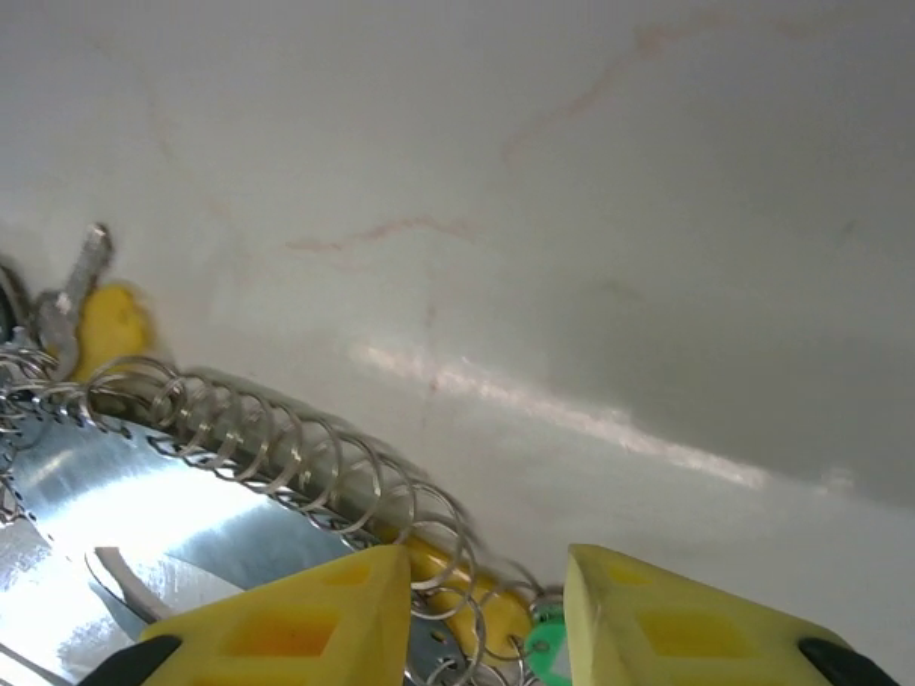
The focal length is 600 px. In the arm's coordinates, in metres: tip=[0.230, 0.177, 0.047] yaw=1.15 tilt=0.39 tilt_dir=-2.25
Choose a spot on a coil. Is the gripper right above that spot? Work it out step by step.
Coil: pixel (293, 454)
Where the gripper would land: (550, 467)
Offset right in the picture ≈ -0.065 m
Offset up in the picture ≈ -0.011 m (measured in the arm's xy plane; from this camera angle, the point appears above the landing spot)
Picture right, in the arm's axes = (cos(yaw), sin(yaw)) = (cos(1.15), sin(1.15)) = (0.408, 0.913)
Picture up, in the arm's axes = (-sin(yaw), cos(yaw)) = (-0.913, 0.408)
Move = offset right × picture right + offset up × picture up = -0.065 × (0.408, 0.913) + (-0.011) × (-0.913, 0.408) = (-0.016, -0.064) m
New position = tip + move = (0.230, 0.177) + (-0.016, -0.064) = (0.214, 0.113) m
Distance to move = √((-0.016)² + (-0.064)²) = 0.066 m
Lined up (within 0.02 m)? 0.066 ≥ 0.02, so no
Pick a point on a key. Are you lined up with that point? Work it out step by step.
Key: pixel (58, 305)
Where the gripper would land: (550, 467)
Offset right in the picture ≈ -0.146 m
Offset up in the picture ≈ 0.019 m
Picture right, in the arm's axes = (cos(yaw), sin(yaw)) = (cos(1.15), sin(1.15)) = (0.408, 0.913)
Picture up, in the arm's axes = (-sin(yaw), cos(yaw)) = (-0.913, 0.408)
Move = offset right × picture right + offset up × picture up = -0.146 × (0.408, 0.913) + 0.019 × (-0.913, 0.408) = (-0.077, -0.126) m
New position = tip + move = (0.230, 0.177) + (-0.077, -0.126) = (0.153, 0.051) m
Distance to move = √((-0.077)² + (-0.126)²) = 0.148 m
Lined up (within 0.02 m)? 0.148 ≥ 0.02, so no
